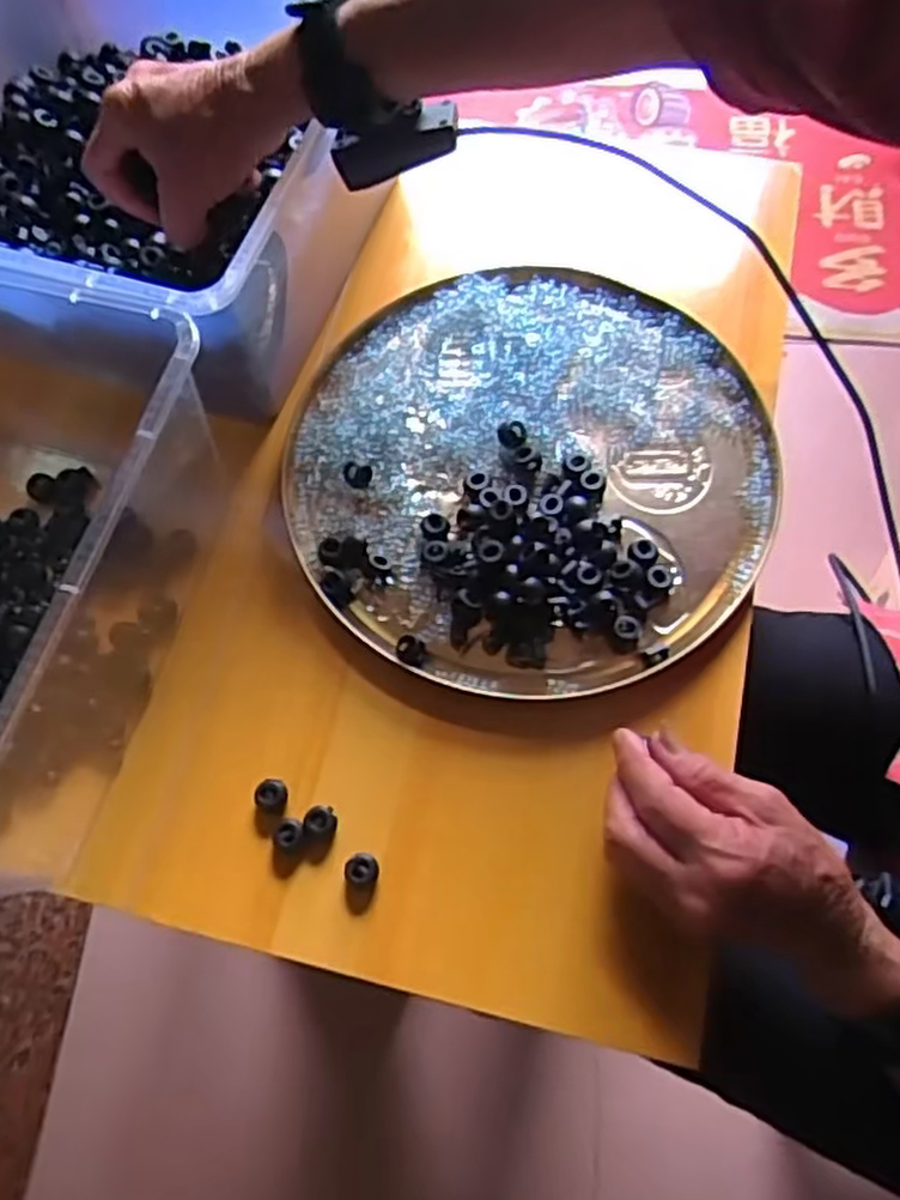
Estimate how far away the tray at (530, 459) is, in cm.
50.9
